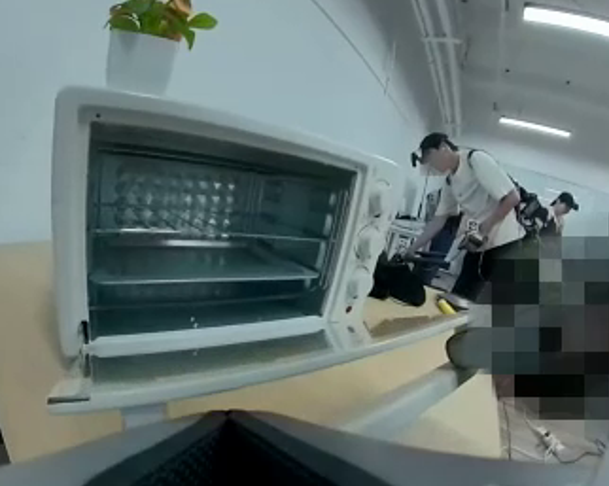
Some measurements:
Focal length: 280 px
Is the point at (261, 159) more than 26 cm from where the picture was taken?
yes
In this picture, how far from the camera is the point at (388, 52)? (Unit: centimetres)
270.7 cm
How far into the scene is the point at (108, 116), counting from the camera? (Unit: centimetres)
18.7 cm
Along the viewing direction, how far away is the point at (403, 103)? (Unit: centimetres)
342.5 cm
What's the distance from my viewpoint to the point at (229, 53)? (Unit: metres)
1.073 m
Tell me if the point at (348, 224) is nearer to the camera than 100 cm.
yes
